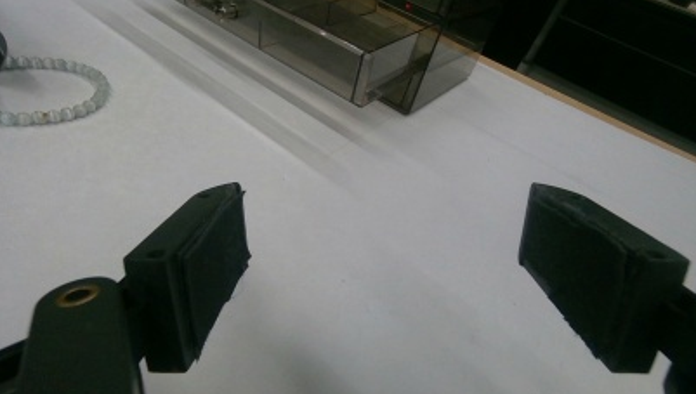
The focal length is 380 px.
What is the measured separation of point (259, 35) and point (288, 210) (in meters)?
0.115

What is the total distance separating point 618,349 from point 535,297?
11.4cm

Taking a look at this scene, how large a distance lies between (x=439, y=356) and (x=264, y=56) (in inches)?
9.80

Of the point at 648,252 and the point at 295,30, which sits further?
the point at 295,30

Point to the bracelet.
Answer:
[89,82]

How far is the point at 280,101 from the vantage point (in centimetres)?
25.1

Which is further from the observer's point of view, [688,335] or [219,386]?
[219,386]

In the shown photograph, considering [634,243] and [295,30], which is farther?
[295,30]

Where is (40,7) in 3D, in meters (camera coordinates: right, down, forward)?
(-0.215, -0.132, 0.264)

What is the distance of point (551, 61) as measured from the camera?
4.769 feet

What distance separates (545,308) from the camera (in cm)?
17.4

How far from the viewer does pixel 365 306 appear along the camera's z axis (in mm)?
151

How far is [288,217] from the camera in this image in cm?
17.7

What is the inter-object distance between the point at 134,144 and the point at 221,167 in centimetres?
4.3

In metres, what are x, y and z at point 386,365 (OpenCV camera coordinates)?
(0.014, 0.060, 0.135)

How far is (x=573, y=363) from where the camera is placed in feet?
0.510

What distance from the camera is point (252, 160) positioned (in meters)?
0.200

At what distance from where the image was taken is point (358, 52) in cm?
18.8
